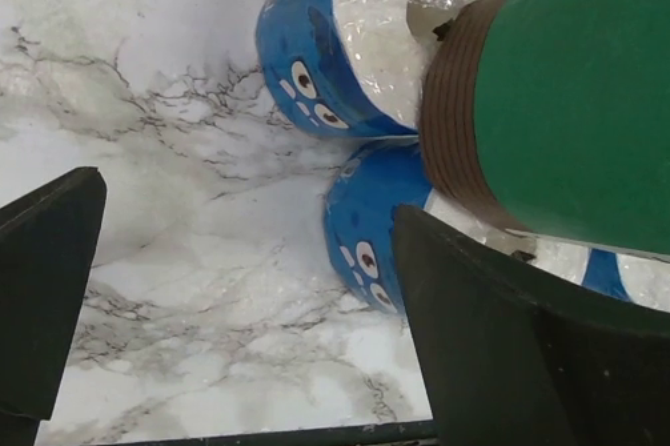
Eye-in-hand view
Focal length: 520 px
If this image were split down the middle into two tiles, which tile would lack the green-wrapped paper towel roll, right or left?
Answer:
left
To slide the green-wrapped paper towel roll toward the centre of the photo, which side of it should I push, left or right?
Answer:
right
